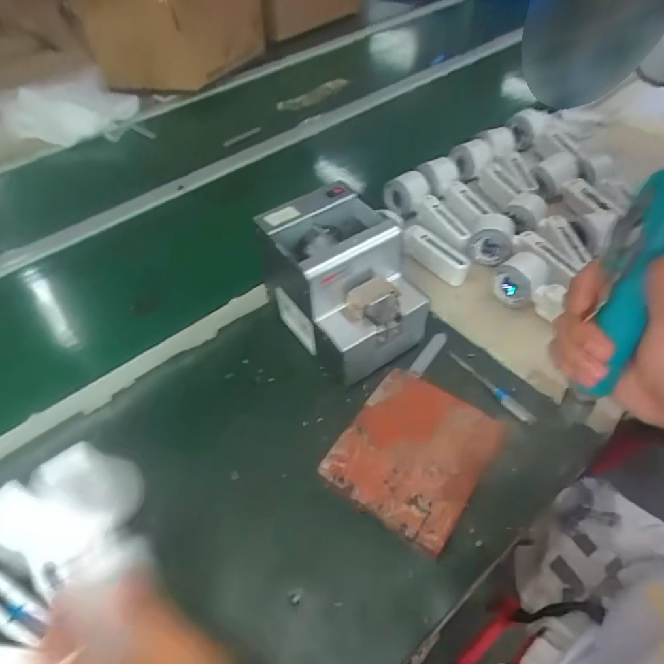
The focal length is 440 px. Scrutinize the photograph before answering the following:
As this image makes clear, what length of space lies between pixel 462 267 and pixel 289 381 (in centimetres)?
27.9

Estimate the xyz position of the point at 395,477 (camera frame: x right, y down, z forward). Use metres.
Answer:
(0.060, 0.136, 0.413)

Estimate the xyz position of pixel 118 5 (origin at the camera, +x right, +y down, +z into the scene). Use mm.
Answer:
(-488, -744, 1007)

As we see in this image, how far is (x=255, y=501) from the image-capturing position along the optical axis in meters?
0.446

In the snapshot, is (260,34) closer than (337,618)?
No

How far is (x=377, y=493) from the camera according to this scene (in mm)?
403

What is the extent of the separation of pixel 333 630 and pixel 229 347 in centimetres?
32.6

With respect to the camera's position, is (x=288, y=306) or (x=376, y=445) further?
(x=288, y=306)

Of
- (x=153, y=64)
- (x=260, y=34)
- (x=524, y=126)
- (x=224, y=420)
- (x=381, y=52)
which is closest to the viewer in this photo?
(x=224, y=420)

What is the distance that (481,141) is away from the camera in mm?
753

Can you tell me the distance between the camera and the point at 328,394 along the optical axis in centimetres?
52.6

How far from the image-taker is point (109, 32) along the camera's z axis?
1.063 metres

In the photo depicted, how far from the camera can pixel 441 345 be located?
562 millimetres

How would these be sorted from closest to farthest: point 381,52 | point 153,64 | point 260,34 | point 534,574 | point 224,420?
point 224,420 < point 534,574 < point 153,64 < point 260,34 < point 381,52

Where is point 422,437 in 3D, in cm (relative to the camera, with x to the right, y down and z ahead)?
(9.0, 10.5, 44.1)

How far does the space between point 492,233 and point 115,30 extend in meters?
1.039

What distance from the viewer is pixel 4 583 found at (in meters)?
0.377

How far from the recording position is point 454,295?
610 mm

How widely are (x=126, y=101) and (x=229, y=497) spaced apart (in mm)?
951

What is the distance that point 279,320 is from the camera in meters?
0.583

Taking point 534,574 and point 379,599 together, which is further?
point 534,574

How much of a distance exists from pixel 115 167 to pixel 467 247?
0.873 metres

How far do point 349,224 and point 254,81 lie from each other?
92.6 cm
